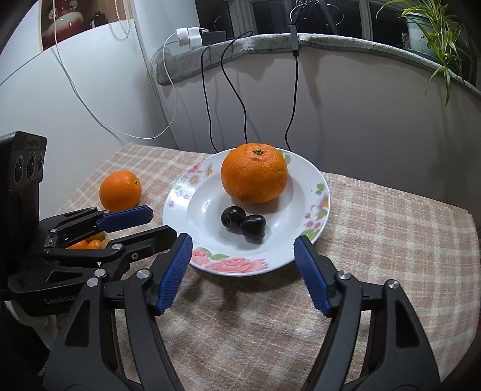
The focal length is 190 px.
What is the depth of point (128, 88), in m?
0.411
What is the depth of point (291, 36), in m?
0.238
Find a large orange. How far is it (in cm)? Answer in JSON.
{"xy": [254, 170], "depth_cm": 17.7}
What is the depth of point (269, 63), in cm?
31.4
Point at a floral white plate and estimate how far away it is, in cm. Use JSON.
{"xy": [196, 202], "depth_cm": 21.7}
